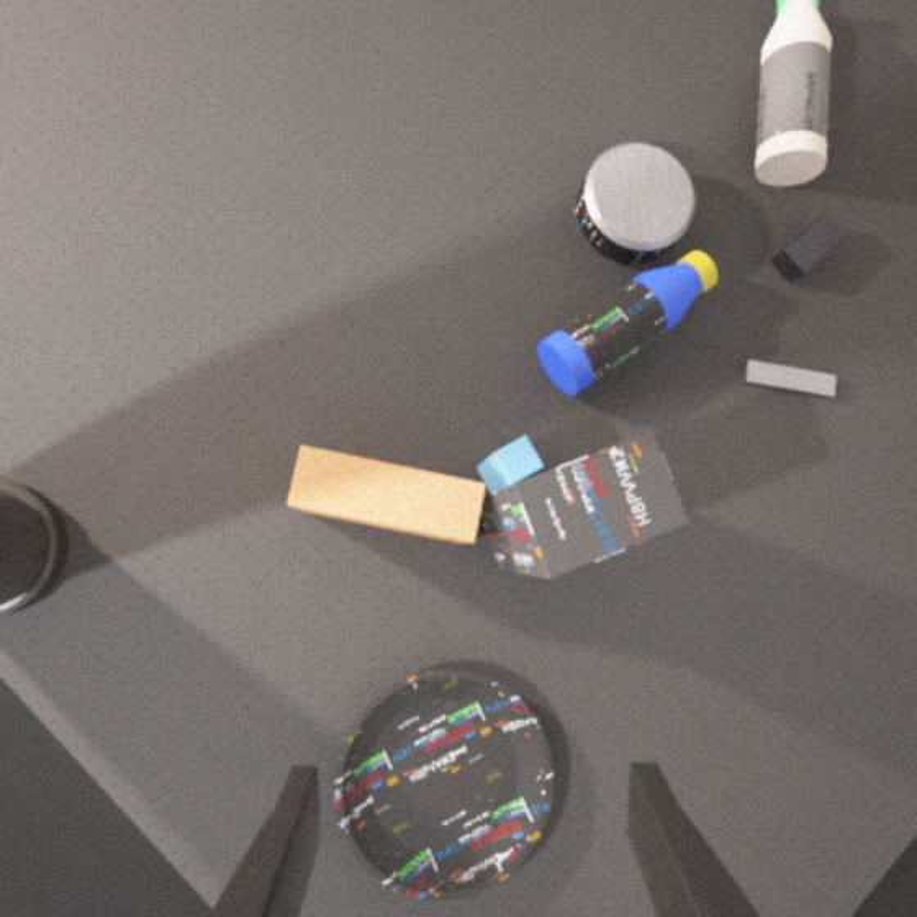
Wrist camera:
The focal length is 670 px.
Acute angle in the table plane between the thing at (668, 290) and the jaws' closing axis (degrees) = 35 degrees
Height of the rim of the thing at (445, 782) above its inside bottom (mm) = 16 millimeters
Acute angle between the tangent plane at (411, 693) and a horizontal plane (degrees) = 42 degrees
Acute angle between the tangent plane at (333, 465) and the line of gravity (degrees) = 90 degrees
